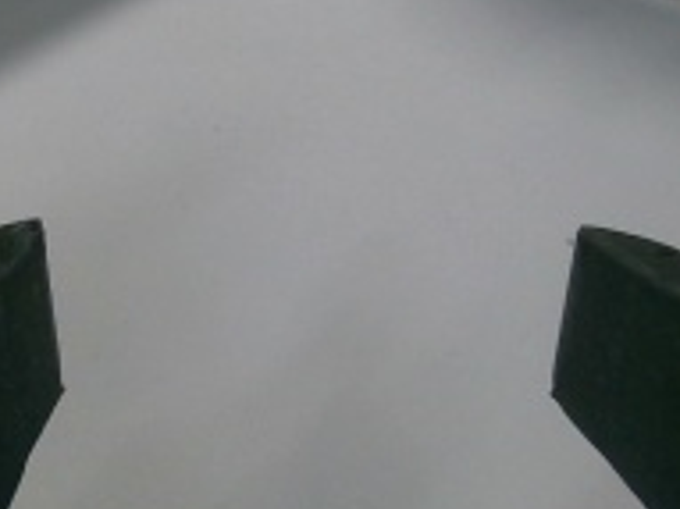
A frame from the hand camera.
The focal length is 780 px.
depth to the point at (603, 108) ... 9 in.
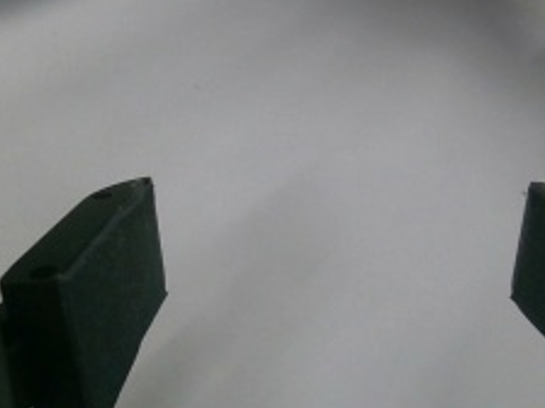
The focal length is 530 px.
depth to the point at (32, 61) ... 7 in.
